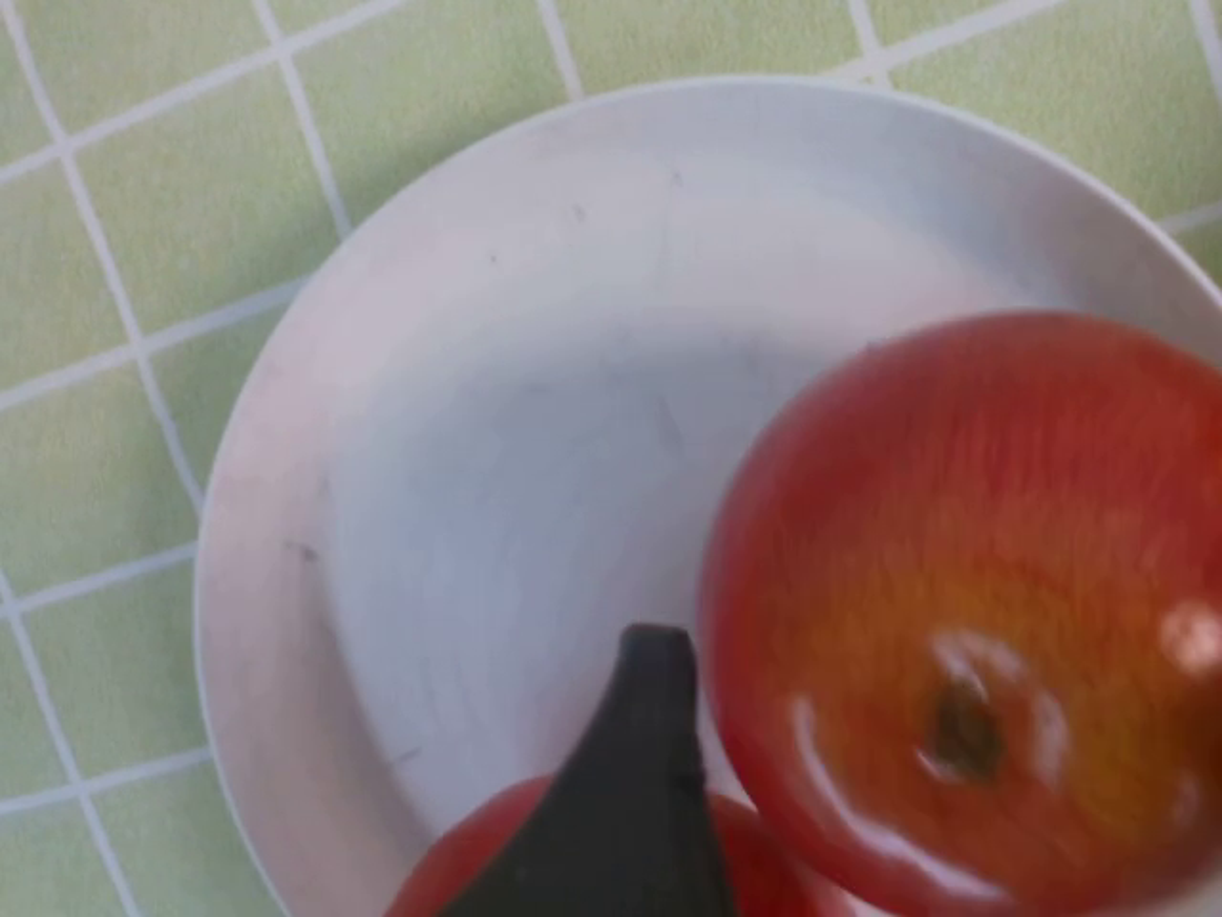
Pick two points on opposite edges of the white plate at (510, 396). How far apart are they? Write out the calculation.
True size ≈ 16.1 cm
Opposite edges: (201, 676), (1020, 142)
Size in pixels = √((1020 − 201)² + (676 − 142)²) = 978 px
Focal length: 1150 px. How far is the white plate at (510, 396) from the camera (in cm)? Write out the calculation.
Distance from the camera = focal length × true size / size in pixels = 1150 × 16.1 / 978 = 18.9 cm
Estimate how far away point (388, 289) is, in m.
0.20
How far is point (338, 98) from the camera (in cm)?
21.0
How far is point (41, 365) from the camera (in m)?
0.23
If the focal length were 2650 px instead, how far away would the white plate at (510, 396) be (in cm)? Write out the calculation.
Distance from the camera = focal length × true size / size in pixels = 2650 × 16.1 / 978 = 43.6 cm
